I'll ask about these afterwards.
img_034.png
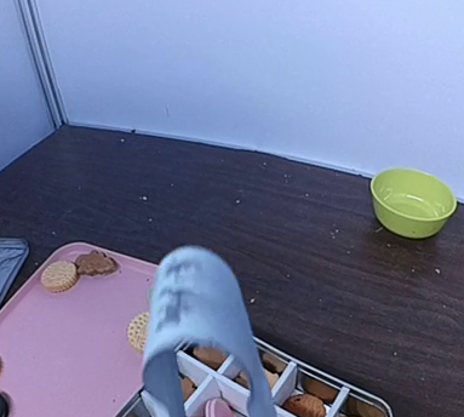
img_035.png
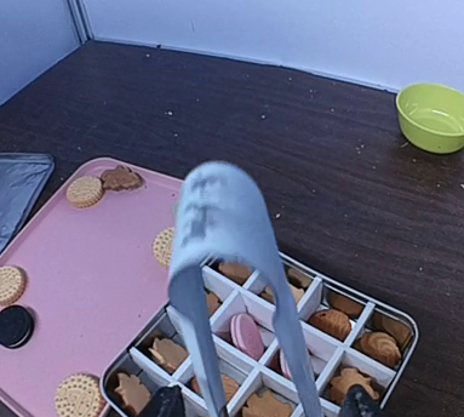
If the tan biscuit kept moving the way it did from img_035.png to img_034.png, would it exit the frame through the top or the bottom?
the bottom
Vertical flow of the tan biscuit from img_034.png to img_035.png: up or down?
up
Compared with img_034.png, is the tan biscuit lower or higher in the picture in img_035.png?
higher
